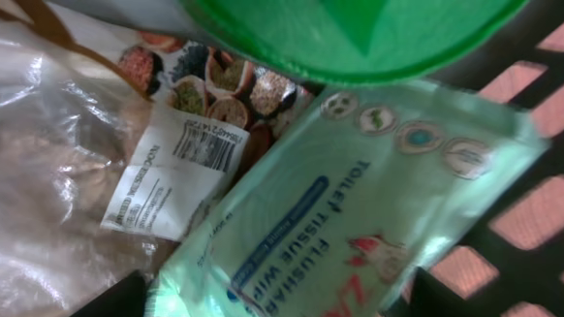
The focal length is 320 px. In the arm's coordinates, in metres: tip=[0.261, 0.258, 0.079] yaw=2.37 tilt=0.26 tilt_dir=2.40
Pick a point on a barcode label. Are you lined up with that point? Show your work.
Barcode label: pixel (203, 148)
Spot straight below the gripper: (264, 286)
Gap right in the picture ≈ -0.013 m
Gap up in the picture ≈ 0.032 m
Picture right, in the arm's axes = (cos(yaw), sin(yaw)) = (cos(2.37), sin(2.37)) = (-0.717, 0.697)
Picture up, in the arm's axes = (-sin(yaw), cos(yaw)) = (-0.697, -0.717)
Move = gap right × picture right + gap up × picture up = -0.013 × (-0.717, 0.697) + 0.032 × (-0.697, -0.717) = (-0.013, -0.032) m
Goal = tip + move = (0.261, 0.258) + (-0.013, -0.032) = (0.248, 0.226) m
Length of the move = √((-0.013)² + (-0.032)²) = 0.035 m
Lined up (within 0.02 m)? 0.035 ≥ 0.02, so no
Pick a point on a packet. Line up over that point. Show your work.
Packet: pixel (398, 158)
Spot straight below the gripper: (264, 286)
Gap right in the picture ≈ 0.042 m
Gap up in the picture ≈ 0.035 m
Picture right, in the arm's axes = (cos(yaw), sin(yaw)) = (cos(2.37), sin(2.37)) = (-0.717, 0.697)
Picture up, in the arm's axes = (-sin(yaw), cos(yaw)) = (-0.697, -0.717)
Move = gap right × picture right + gap up × picture up = 0.042 × (-0.717, 0.697) + 0.035 × (-0.697, -0.717) = (-0.055, 0.004) m
Goal = tip + move = (0.261, 0.258) + (-0.055, 0.004) = (0.206, 0.262) m
Length of the move = √((-0.055)² + 0.004²) = 0.055 m
Lined up already (within 0.02 m)? 0.055 ≥ 0.02, so no
